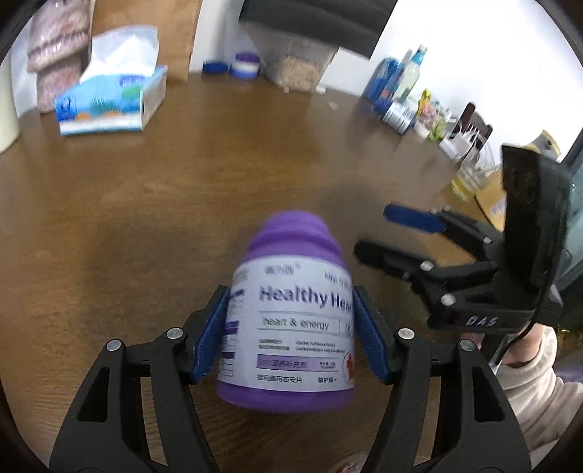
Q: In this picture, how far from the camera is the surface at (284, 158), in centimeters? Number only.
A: 24
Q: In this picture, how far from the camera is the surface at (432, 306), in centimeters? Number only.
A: 9
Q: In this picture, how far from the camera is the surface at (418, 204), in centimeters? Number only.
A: 29
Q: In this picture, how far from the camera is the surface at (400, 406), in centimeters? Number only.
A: 4
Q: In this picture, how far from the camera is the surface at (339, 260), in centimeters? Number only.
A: 10
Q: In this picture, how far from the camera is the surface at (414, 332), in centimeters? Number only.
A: 7
